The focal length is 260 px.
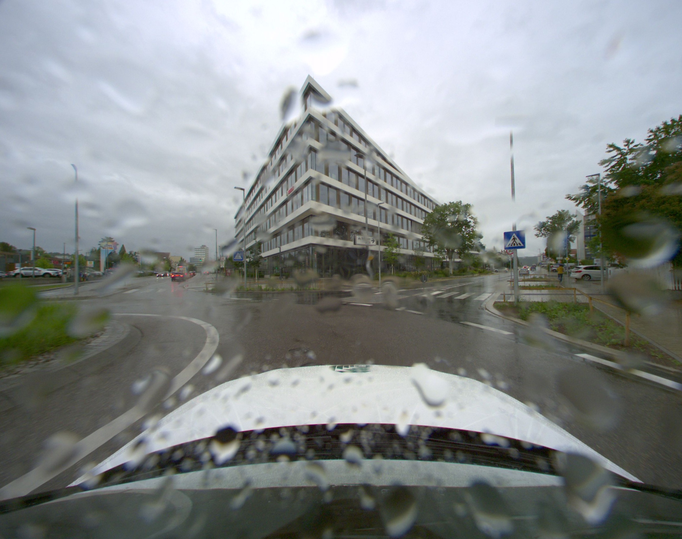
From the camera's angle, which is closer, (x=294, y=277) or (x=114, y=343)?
(x=114, y=343)

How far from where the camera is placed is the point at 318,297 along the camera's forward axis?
20325 millimetres

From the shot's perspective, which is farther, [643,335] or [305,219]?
[305,219]

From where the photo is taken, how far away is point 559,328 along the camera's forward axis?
6.62m

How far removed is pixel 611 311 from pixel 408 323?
23.2 ft

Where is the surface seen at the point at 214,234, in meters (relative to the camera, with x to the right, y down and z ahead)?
(-10.05, -2.51, 19.50)

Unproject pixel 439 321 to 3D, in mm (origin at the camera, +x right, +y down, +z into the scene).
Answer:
(2750, 1551, 7512)

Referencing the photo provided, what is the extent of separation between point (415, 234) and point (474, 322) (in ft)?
196

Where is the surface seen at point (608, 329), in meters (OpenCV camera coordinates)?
(6.31, 1.45, 6.14)

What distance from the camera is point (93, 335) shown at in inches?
203

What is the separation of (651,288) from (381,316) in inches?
539

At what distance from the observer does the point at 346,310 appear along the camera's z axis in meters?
9.75

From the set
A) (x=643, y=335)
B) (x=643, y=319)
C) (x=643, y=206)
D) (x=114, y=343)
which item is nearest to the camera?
(x=114, y=343)

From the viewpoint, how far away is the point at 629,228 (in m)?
10.7

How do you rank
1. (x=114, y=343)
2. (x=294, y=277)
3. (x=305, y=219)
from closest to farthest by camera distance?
(x=114, y=343), (x=305, y=219), (x=294, y=277)

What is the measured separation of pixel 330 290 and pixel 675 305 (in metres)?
16.5

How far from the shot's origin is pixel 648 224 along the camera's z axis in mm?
10001

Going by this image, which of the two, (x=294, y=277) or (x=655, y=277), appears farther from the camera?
(x=294, y=277)

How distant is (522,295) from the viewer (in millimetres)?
14343

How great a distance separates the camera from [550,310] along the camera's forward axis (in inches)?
324

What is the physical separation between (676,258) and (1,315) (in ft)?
70.2

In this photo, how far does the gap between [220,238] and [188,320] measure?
13.4 m

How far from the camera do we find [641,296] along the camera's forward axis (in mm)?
11461
